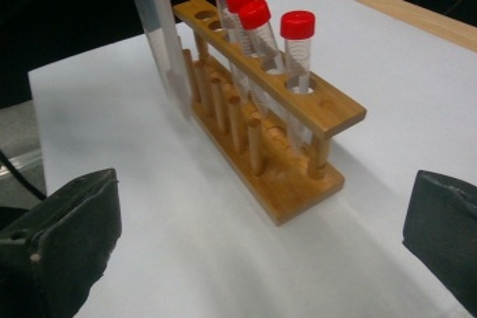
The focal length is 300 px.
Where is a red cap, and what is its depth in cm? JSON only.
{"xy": [296, 21], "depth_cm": 17.5}
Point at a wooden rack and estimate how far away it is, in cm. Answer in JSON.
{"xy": [291, 180], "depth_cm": 24.4}
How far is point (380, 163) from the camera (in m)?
0.27
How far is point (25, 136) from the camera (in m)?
1.36
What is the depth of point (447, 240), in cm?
7.2
